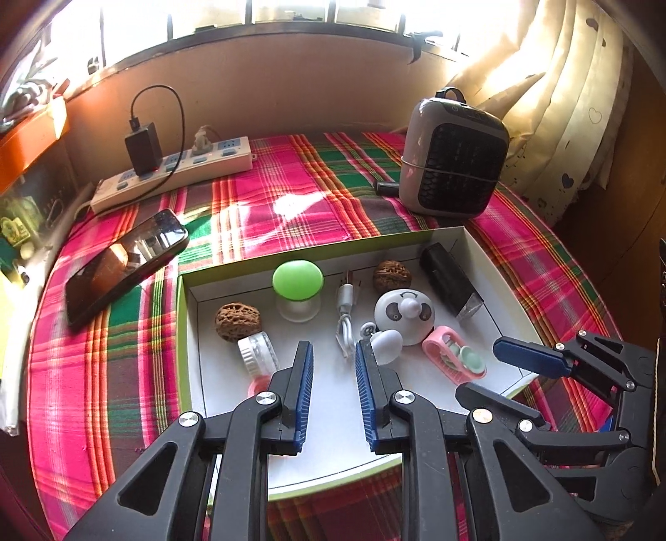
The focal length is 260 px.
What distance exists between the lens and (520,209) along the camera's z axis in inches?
13.03

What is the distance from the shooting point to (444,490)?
0.132 ft

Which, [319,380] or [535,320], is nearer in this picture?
[319,380]

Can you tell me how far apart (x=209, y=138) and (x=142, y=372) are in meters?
0.345

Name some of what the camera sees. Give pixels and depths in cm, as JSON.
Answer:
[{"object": "power strip", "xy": [178, 175], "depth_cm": 27.0}, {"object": "pink toy", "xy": [452, 358], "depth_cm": 15.3}, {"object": "plaid cloth", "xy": [291, 200], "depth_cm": 26.8}, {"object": "shallow box", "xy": [482, 267], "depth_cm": 19.8}, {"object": "phone", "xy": [125, 266], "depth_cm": 18.5}, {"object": "small heater", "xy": [452, 160], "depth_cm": 21.1}]

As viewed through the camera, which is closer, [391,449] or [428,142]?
[391,449]

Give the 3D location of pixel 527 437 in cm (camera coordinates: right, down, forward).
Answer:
(6.0, 4.7, 5.1)

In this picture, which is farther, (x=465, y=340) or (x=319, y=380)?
(x=465, y=340)

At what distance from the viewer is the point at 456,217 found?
269 millimetres

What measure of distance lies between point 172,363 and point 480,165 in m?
0.326

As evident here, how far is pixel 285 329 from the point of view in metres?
0.176

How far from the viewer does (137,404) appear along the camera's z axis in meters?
0.129

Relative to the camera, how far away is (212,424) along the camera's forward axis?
0.069 m

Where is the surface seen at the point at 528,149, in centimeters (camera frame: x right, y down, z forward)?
(52.7, -36.1, 47.0)

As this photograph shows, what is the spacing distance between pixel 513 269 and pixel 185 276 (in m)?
0.318

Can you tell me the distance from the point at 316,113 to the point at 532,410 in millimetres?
509

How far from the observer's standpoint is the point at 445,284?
18.7cm

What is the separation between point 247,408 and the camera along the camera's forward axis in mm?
73
